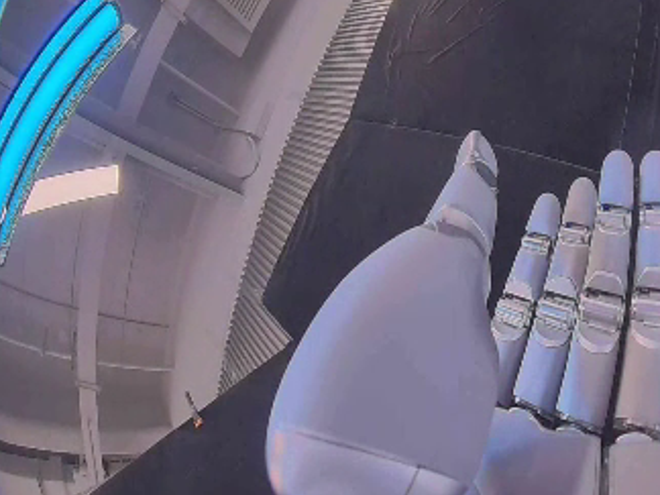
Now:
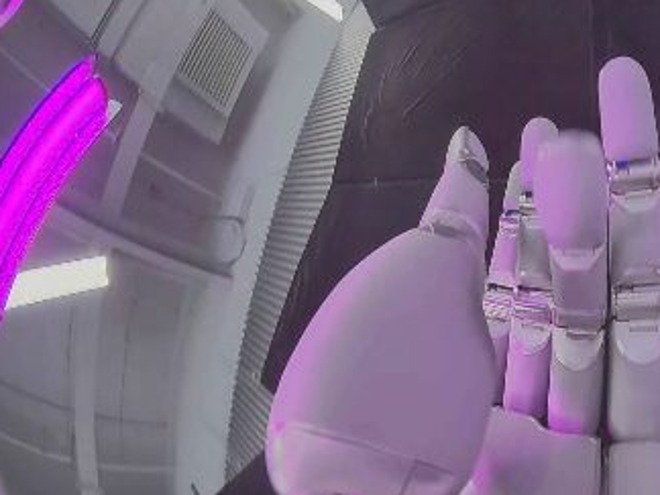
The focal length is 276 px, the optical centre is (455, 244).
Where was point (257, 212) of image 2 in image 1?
[273, 132]
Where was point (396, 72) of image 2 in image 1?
[428, 13]
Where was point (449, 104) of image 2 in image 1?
[478, 60]
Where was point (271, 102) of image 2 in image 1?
[298, 22]
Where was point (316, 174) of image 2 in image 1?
[336, 103]
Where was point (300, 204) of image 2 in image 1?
[317, 131]
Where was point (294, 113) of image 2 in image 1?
[320, 36]
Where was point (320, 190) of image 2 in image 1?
[338, 120]
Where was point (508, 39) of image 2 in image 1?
[550, 5]
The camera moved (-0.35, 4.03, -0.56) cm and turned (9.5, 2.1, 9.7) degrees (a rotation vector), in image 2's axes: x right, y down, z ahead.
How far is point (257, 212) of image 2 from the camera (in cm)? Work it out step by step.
Match in image 1: (273, 132)
Lens distortion: too large to triangulate
Estimated depth ≈ 131.1 cm
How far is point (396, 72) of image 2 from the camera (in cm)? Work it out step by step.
Match in image 1: (428, 13)
Lens distortion: too large to triangulate
Estimated depth ≈ 105.4 cm
